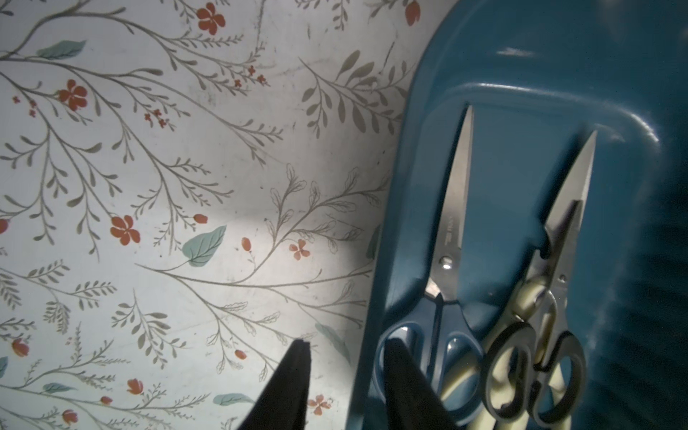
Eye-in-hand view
Question: Is the target, the dark blue-handled scissors seen at <435, 321>, left or right of where the fingers are?
Answer: right

Question: Would the gripper still be short of the dark blue-handled scissors seen at <435, 321> after advancing 0.9 inches in the direction it points?
Answer: yes

